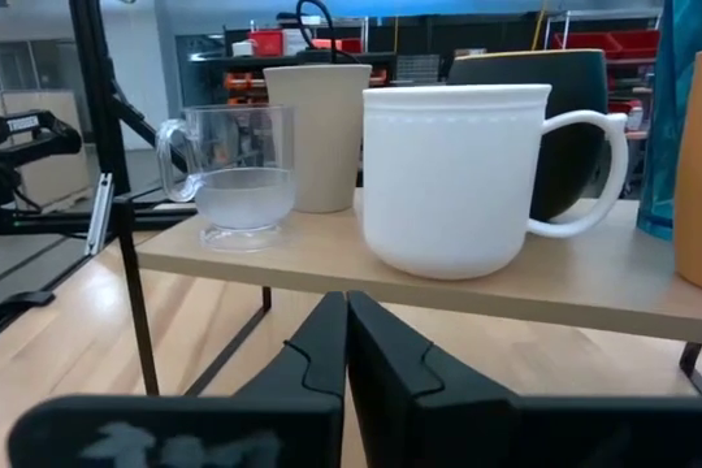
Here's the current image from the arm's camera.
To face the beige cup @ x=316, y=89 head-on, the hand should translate 0.2 cm left and 4.8 cm up.
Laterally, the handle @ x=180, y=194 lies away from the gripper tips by 8.0 cm left.
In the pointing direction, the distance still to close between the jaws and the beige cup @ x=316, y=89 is 20.8 cm.
